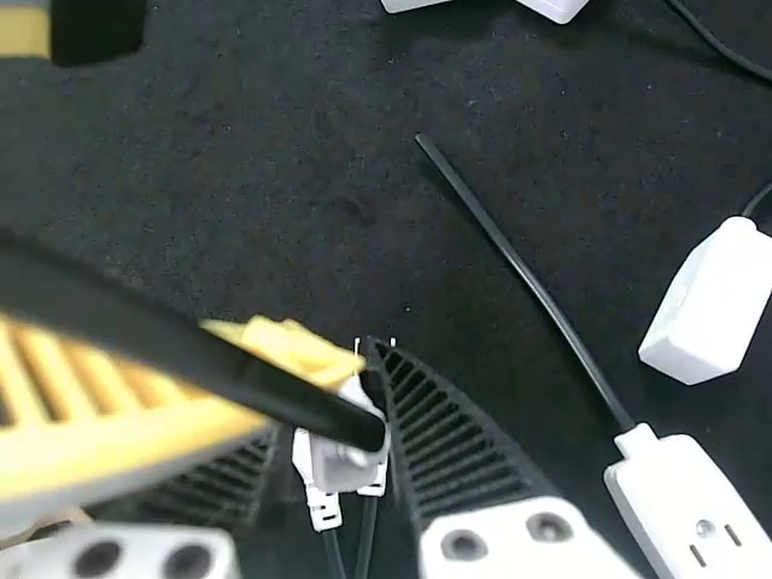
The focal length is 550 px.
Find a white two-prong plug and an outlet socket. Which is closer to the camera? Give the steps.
White two-prong plug: pixel (325, 507), depth ≈ 18.4 cm
Outlet socket: pixel (688, 513), depth ≈ 15.6 cm
Compare the depths: 15.6 < 18.4
Answer: outlet socket
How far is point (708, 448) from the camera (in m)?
0.177
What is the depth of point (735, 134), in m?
0.209
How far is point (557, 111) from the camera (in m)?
0.221
